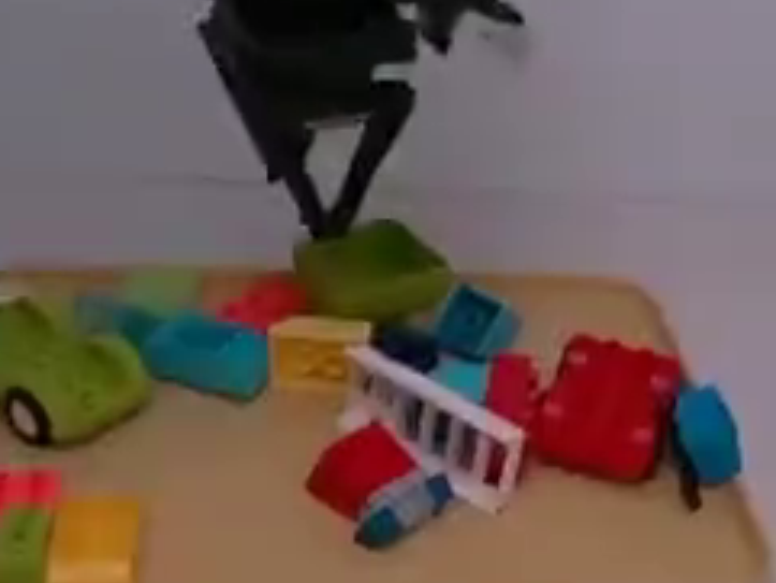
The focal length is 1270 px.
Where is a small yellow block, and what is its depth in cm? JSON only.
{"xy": [91, 558], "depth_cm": 49.0}
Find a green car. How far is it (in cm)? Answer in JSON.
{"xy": [62, 388], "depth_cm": 57.0}
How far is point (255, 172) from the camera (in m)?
0.819
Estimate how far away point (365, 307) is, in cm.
64.7
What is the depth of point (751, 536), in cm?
57.0
